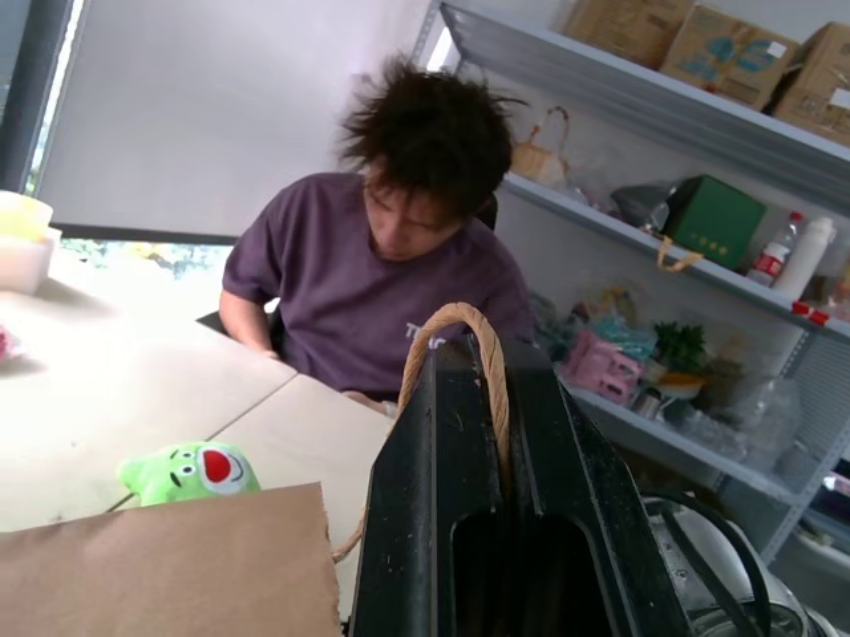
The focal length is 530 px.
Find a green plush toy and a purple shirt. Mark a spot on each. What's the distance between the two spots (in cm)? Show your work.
Green plush toy: pixel (195, 470), depth: about 34.5 cm
Purple shirt: pixel (352, 308), depth: about 89.7 cm
Offset in the image plane: about 12.3 cm
Depth offset = 89.7 - 34.5 = 55.2 cm
Distance = sqrt(offset in the image plane^2 + depth offset^2) = sqrt(12.3^2 + 55.2^2) = 56.6 cm
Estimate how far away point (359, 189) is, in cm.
88.7
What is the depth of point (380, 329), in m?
0.890
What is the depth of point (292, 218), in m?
0.891
